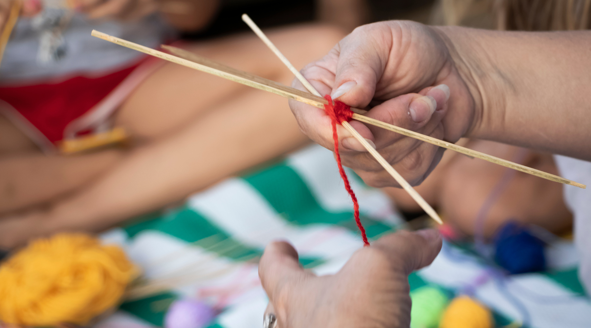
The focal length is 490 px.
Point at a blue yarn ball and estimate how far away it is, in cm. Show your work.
Location: (518, 249)
Endpoints: (497, 231), (543, 270)
Apparent size = √((543 - 497)² + (270 - 231)²) = 60 px
True size ≈ 4.5 cm
Distance = focal length · true size / apparent size = 490 · 4.5 / 60 = 36.8 cm
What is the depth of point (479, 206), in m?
0.397
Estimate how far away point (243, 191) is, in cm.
43.0
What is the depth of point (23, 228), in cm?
42.3
